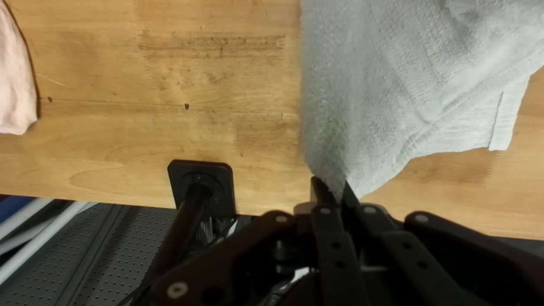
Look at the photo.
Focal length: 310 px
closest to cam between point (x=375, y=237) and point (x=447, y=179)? point (x=375, y=237)
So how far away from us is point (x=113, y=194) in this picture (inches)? 16.3 inches
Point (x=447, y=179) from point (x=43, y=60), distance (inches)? 17.2 inches
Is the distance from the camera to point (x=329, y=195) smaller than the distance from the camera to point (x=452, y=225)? no
